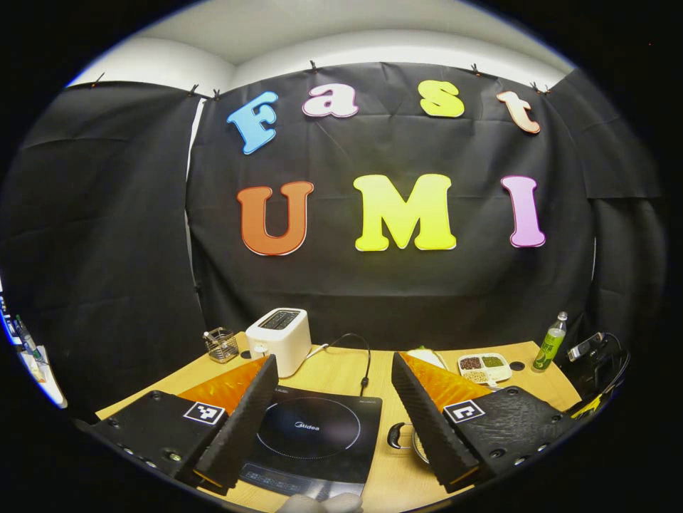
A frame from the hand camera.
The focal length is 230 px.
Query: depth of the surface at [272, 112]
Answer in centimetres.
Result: 72.5 centimetres
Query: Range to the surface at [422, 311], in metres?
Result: 0.709 metres
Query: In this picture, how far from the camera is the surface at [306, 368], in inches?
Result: 22.1 inches
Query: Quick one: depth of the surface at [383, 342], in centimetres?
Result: 73.8 centimetres
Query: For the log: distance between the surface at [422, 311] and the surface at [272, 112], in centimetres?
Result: 103.6 centimetres
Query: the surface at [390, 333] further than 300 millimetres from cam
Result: Yes
